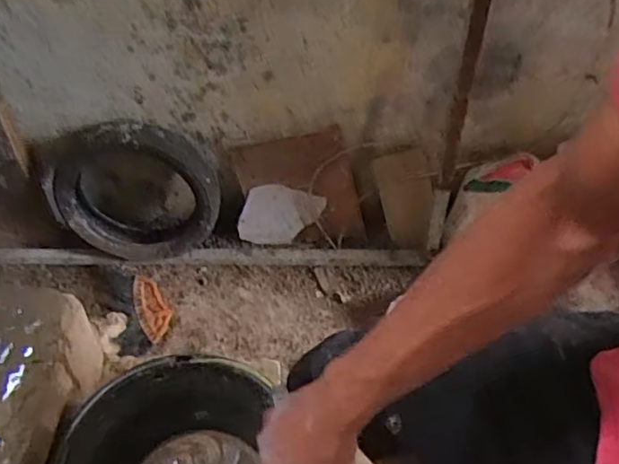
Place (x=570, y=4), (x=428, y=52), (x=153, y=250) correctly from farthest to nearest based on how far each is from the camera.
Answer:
(x=153, y=250) > (x=428, y=52) > (x=570, y=4)

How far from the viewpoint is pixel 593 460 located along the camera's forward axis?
0.550 meters

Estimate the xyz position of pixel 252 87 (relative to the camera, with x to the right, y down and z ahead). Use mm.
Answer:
(-161, -411, 1727)

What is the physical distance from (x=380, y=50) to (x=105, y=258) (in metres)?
1.117

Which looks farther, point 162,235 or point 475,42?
point 162,235

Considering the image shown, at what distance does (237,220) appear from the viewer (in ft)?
6.500

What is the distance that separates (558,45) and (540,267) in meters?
1.227

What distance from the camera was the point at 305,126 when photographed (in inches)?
68.52

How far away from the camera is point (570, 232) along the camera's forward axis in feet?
1.447

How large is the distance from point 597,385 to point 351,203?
4.811ft

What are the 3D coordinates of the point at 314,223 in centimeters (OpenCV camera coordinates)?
(1.7, -3.0, 201.3)

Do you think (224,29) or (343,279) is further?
(343,279)

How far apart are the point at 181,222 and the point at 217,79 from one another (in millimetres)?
562

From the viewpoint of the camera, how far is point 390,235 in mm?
2078

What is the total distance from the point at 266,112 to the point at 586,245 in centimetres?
137.5

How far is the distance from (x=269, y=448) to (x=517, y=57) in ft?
4.167

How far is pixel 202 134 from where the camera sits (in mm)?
1819

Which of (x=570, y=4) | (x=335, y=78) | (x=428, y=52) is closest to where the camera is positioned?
(x=570, y=4)

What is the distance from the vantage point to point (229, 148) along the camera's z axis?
175.3cm

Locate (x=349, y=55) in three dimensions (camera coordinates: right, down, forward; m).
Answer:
(0.111, -0.489, 1.689)

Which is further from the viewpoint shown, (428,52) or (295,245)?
(295,245)

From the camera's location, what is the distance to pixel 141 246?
1.986 meters

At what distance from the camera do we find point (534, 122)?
1.685 metres
